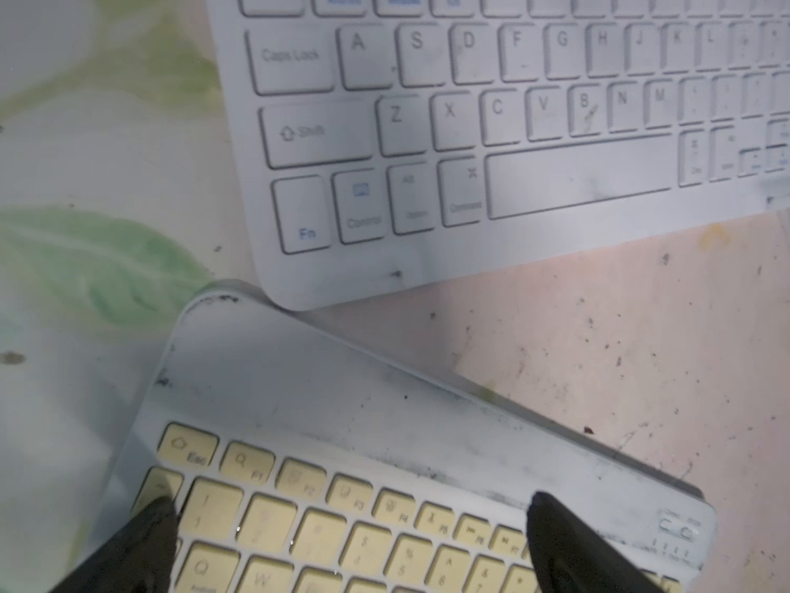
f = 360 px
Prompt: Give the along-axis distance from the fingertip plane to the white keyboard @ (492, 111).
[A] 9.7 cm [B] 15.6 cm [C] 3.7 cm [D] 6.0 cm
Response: D

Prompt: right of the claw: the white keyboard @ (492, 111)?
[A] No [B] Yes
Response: B

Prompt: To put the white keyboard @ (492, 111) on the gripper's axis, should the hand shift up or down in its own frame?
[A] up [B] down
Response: A

